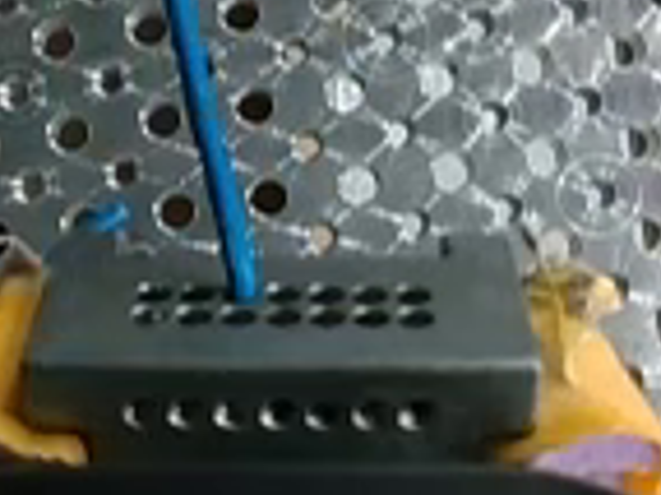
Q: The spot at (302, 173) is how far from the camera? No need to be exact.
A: ~29 centimetres.
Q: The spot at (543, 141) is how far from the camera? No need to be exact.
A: ~30 centimetres.
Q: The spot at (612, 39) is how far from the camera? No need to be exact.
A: ~30 centimetres.
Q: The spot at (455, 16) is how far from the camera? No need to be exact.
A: ~30 centimetres.
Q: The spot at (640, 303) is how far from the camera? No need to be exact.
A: ~30 centimetres.
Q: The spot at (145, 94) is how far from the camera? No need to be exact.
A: ~29 centimetres.
